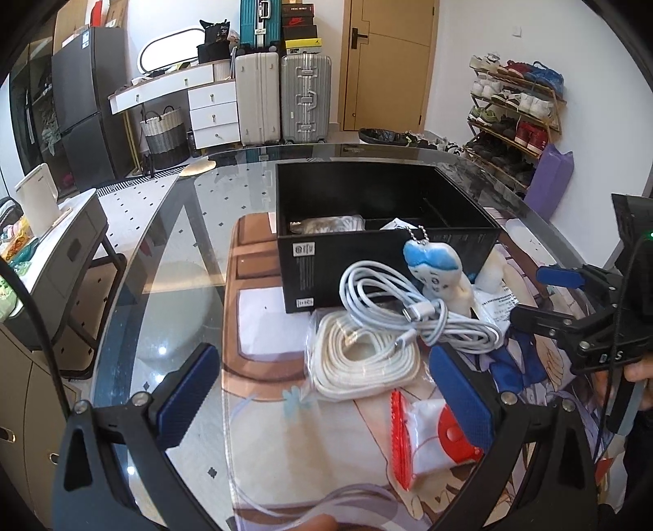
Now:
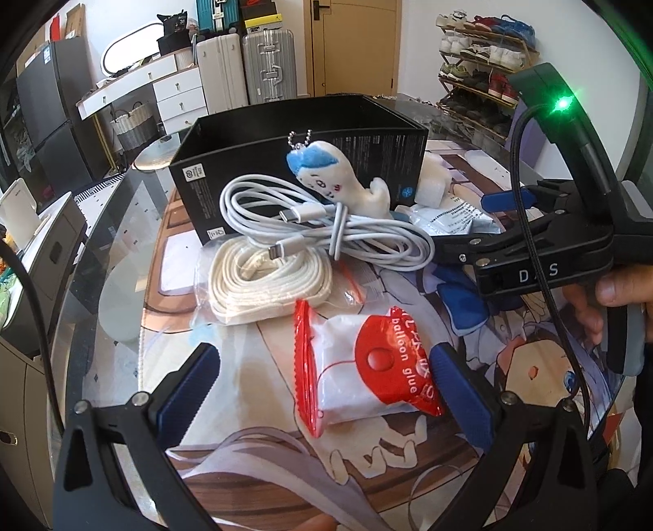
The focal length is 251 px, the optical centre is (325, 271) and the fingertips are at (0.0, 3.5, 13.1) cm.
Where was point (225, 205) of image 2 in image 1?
[346, 290]
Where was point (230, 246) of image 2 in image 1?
[333, 324]
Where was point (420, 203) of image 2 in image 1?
[476, 286]
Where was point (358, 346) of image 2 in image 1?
[440, 424]
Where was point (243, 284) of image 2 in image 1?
[349, 364]
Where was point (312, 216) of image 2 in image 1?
[426, 314]
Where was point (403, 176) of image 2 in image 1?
[472, 264]
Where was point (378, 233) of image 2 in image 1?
[469, 329]
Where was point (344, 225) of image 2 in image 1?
[446, 321]
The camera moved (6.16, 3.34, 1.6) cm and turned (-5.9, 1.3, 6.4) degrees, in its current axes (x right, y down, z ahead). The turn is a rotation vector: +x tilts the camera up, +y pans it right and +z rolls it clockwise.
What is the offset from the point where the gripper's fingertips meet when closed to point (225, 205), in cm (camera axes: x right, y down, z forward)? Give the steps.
In image 1: (346, 290)
Lens distortion: too large to triangulate
Estimated depth: about 13.0 cm
Right of the camera: about -5.6 cm
Down from the camera: about -3.7 cm
From the fingertips = (right, down, depth) - fingertips = (-5.6, -3.7, 13.0) - (0.0, 3.5, 13.1) = (-5.6, -7.2, -0.1) cm
Between the fingers? no
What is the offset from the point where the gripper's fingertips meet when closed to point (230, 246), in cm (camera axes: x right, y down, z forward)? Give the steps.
In image 1: (333, 324)
Lens distortion: small
Corrected for the turn = (333, 324) rotated by (5.9, -1.3, -6.4) degrees = (332, 297)
Shift in x = 332 - 230 = 102 px
Pixels from centre = 332 - 325 = 7 px
Depth = (focal length * move right - pixels from centre * move ahead) / shift = (251 * 6.16 - 7 * 1.6) / 102 = (1546.16 - 11.2) / 102 = 1534.96 / 102 = 15.0 cm
Right of the camera: about -6.0 cm
Down from the camera: about -1.6 cm
From the fingertips = (right, down, depth) - fingertips = (-6.0, -1.6, 15.0) - (0.0, 3.5, 13.1) = (-6.0, -5.1, 1.9) cm
Between the fingers? no
